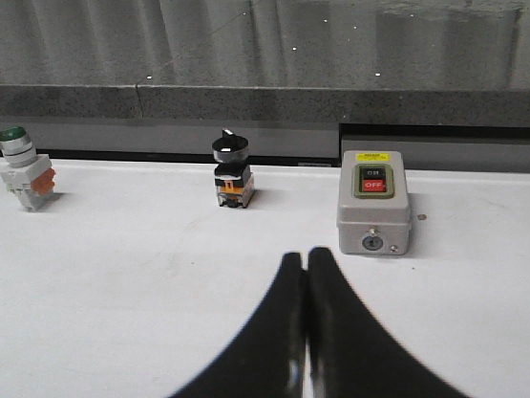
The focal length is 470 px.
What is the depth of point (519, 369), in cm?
29.4
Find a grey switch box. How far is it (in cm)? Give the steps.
Pixel: (374, 223)
Opposite edges: (338, 202), (409, 203)
Size in the image = √((409 - 338)² + (203 - 202)²) = 71 px
True size ≈ 5.6 cm
Depth = focal length · true size / size in the image = 470 · 5.6 / 71 = 37.1 cm
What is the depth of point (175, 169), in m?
0.545
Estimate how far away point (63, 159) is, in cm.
58.6
